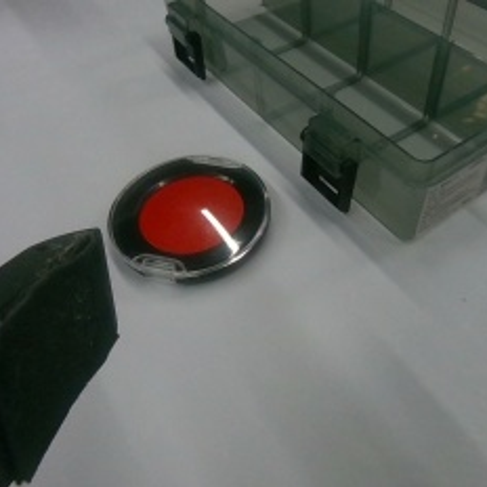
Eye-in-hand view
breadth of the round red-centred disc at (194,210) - 4.0 cm.
